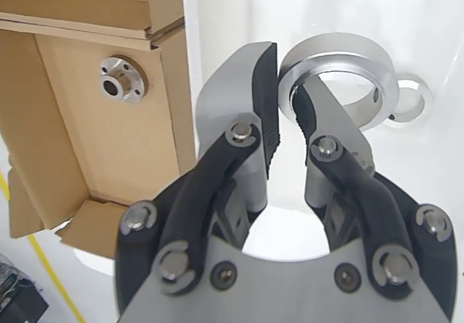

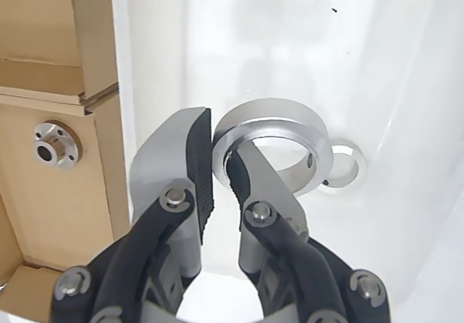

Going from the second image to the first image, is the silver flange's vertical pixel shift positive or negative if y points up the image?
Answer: Positive
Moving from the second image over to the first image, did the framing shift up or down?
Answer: Down
